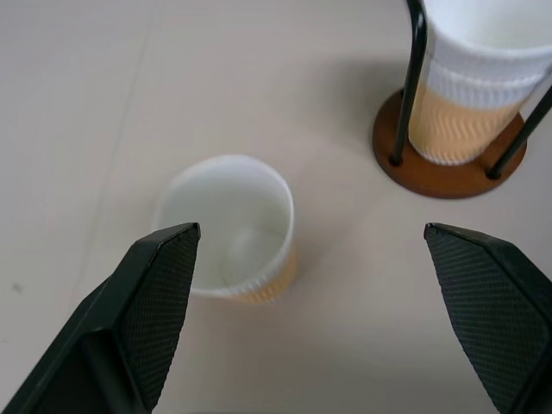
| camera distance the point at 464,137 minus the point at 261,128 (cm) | -7.9 |
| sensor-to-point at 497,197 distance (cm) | 23.5 |
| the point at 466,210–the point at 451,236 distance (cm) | 17.0 |
